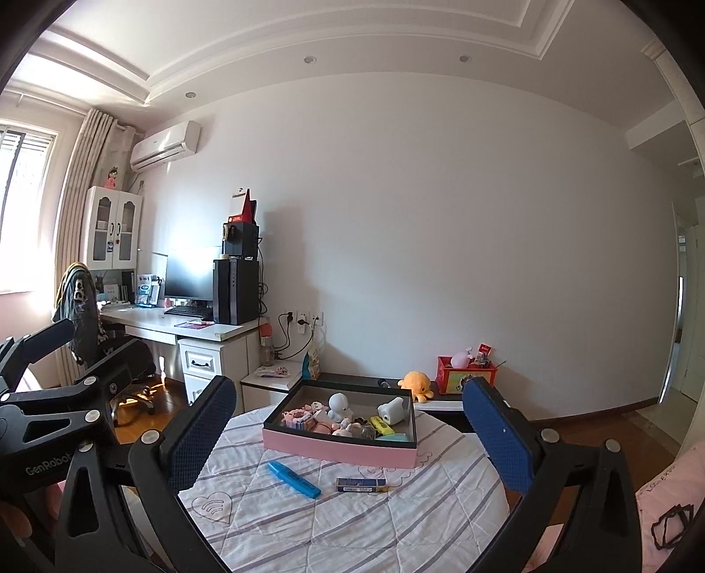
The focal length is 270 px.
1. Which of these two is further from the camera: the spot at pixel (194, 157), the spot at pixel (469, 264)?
spot at pixel (194, 157)
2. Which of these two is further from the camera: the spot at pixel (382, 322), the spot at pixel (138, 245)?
spot at pixel (138, 245)
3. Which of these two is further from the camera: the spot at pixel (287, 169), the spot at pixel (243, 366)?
spot at pixel (287, 169)
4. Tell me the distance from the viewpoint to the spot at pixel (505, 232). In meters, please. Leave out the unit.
1.48
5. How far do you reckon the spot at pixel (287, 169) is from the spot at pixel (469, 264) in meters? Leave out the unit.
1.35
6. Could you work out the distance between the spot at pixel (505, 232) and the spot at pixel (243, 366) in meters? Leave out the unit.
1.79
